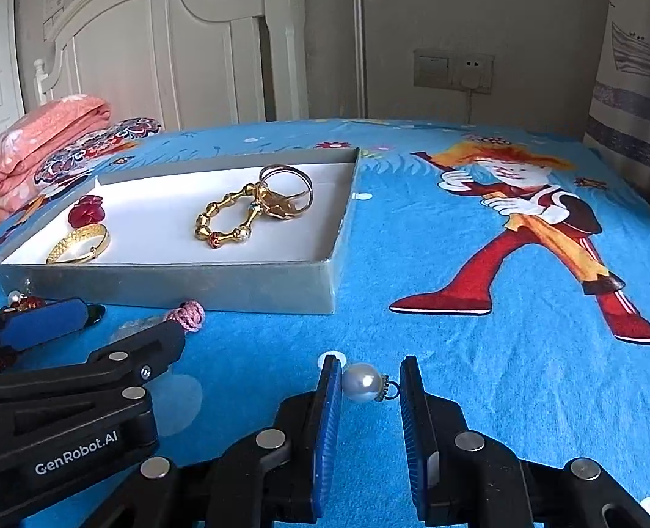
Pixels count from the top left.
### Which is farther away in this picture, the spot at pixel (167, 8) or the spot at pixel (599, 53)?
The spot at pixel (167, 8).

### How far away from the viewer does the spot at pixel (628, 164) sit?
365mm.

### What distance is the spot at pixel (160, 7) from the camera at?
860mm.

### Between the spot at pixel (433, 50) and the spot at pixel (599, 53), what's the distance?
366mm.

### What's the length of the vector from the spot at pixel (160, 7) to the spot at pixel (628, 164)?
1214mm.

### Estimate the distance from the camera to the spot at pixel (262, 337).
179mm.

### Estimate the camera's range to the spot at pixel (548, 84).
623mm.

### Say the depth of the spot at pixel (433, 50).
702mm.

